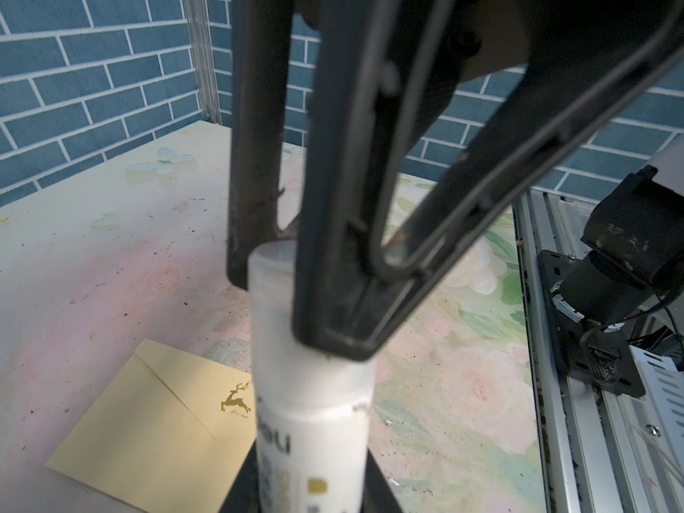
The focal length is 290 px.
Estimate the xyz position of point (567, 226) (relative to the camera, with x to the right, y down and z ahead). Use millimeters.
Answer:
(369, -44, 534)

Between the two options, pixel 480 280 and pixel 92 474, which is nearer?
pixel 92 474

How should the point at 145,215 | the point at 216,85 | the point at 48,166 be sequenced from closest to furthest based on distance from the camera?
the point at 145,215
the point at 48,166
the point at 216,85

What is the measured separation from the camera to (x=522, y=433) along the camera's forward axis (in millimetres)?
266

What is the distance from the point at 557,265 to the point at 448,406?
0.921ft

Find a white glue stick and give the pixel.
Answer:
[313,400]

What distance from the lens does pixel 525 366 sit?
320 mm

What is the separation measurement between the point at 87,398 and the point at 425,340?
0.33 meters

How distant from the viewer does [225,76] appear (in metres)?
0.68

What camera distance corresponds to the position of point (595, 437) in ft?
0.91

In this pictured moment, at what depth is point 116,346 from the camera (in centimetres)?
25.1

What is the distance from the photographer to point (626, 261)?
0.30 m

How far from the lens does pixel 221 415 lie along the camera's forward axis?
223 mm

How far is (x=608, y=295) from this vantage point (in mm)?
327

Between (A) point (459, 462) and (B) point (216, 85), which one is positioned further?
(B) point (216, 85)

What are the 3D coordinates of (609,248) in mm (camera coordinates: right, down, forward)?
(246, -6, 304)

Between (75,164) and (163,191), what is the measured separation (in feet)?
0.61

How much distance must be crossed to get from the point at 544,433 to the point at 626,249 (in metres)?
0.17
